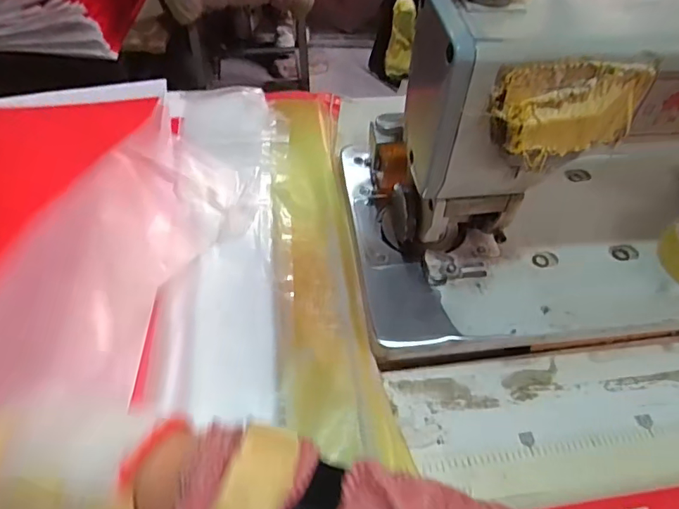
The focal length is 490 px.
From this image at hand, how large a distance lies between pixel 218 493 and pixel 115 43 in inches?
64.53

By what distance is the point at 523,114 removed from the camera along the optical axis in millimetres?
280

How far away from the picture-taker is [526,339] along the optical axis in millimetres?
379

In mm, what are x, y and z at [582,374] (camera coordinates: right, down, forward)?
(206, 102, 412)

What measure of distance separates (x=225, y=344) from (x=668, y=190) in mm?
441

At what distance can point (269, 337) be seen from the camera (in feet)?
1.29

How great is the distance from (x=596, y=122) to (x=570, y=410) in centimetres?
23.3

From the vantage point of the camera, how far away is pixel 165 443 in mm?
234

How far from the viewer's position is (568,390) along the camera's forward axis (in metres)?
0.40

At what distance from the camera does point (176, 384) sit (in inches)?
14.31

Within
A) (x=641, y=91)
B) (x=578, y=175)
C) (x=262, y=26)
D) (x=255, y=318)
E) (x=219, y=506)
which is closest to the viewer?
(x=219, y=506)

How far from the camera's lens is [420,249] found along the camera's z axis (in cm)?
41.6

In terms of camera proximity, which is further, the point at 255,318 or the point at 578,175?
the point at 578,175

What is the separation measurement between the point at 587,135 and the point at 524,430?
22.8cm

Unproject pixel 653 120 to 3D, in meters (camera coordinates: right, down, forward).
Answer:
(0.195, -0.083, 0.302)

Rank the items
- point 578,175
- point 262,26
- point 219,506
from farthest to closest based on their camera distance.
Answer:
point 262,26, point 578,175, point 219,506

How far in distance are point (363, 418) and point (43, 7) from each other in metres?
1.45

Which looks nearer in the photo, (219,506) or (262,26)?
(219,506)

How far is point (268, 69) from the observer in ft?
6.45

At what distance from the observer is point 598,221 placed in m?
0.45

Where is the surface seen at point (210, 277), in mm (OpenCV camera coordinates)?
(-109, 19, 418)

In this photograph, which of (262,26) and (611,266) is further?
(262,26)

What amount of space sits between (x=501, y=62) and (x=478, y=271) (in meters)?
0.19
